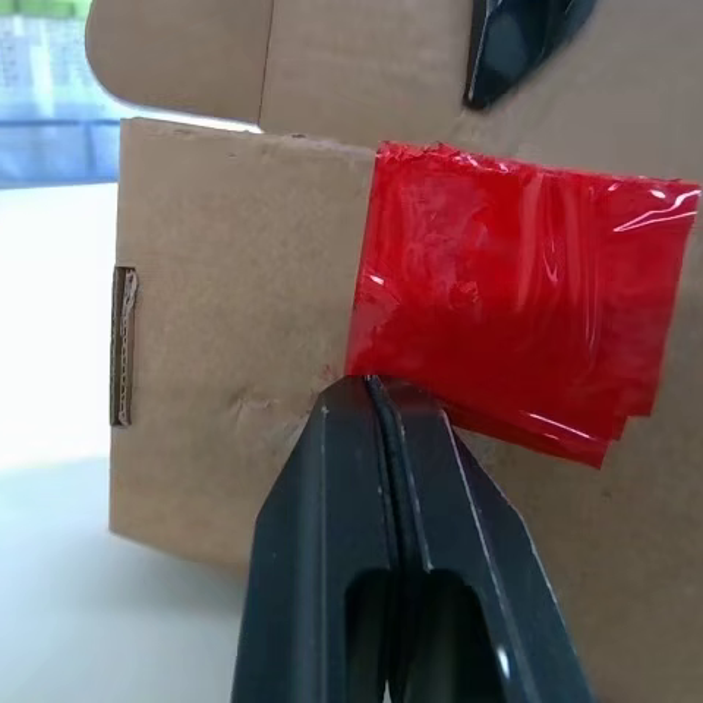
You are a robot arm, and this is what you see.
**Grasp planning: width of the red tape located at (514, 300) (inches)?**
1.9 in.

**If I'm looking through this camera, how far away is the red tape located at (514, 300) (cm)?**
9.0 cm.

